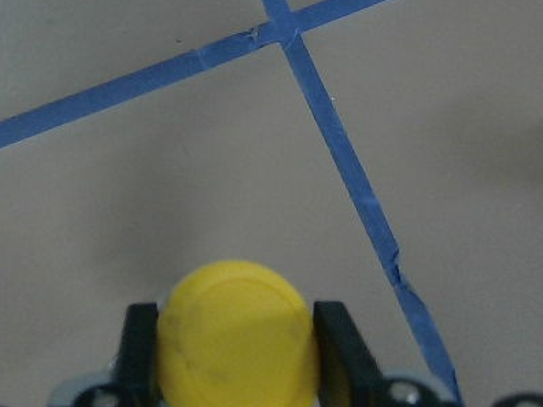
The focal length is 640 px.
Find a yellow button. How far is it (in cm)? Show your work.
Location: (237, 363)
Edge pixels: (158, 351), (316, 351)
Size in the image = 316 - 158 = 158 px
Actual size ≈ 3.6 cm
Distance from the camera = focal length × actual size / size in the image = 640 × 3.6 / 158 = 14.6 cm
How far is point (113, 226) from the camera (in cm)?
25.3
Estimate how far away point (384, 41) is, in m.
0.279
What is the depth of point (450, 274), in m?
0.264
